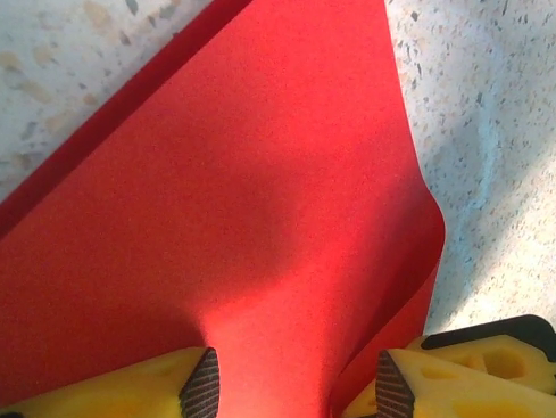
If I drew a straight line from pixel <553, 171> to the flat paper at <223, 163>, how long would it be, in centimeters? 20.4
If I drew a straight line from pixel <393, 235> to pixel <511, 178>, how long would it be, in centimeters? 8.4
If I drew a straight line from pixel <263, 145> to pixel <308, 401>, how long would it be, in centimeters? 8.0
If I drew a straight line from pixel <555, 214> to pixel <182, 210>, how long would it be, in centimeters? 24.5
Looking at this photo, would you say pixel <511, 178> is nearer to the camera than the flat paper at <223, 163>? No.
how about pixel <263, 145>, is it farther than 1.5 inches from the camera Yes.
